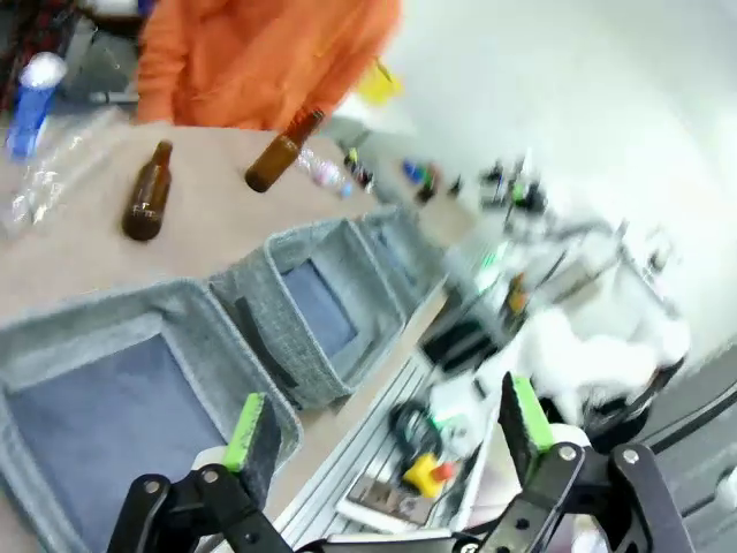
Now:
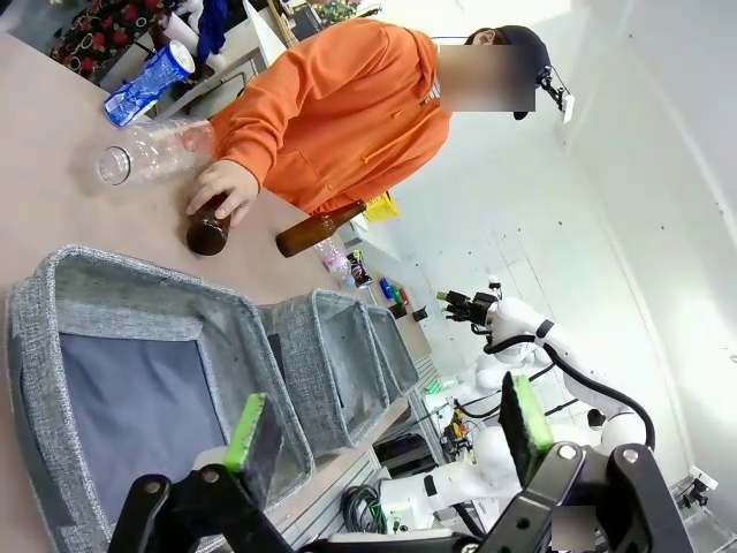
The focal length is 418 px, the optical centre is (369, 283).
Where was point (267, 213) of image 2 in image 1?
[228, 152]
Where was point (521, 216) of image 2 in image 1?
[534, 66]
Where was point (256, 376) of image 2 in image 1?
[226, 350]
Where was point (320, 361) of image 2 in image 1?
[291, 313]
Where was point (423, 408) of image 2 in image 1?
[474, 289]
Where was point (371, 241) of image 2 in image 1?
[381, 128]
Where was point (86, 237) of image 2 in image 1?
[22, 284]
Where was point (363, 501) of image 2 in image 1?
[413, 415]
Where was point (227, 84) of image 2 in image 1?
hidden
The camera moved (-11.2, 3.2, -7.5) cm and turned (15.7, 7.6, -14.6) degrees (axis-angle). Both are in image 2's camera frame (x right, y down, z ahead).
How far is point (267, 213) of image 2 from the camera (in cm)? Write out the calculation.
Match in image 1: (228, 152)
Lens distortion: too large to triangulate
Estimated depth ~ 84.7 cm
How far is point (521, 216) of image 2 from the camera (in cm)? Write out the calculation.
Match in image 1: (534, 66)
Lens distortion: too large to triangulate
Estimated depth ~ 348.4 cm
